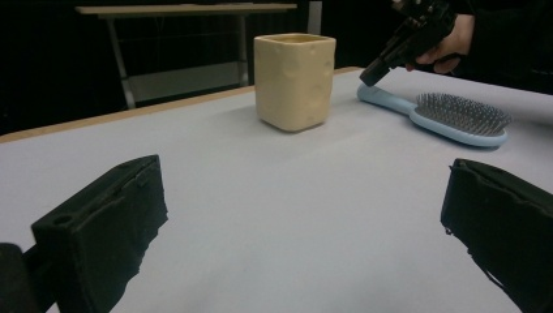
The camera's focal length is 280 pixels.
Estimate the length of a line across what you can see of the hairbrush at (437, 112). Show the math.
Real size: about 21.3 cm
Edges: (357, 90), (505, 132)
Size in pixels = sqrt((505 - 357)^2 + (132 - 90)^2) = 154 px
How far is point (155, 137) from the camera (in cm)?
36.2
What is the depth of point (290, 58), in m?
0.321
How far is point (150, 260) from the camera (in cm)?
19.3
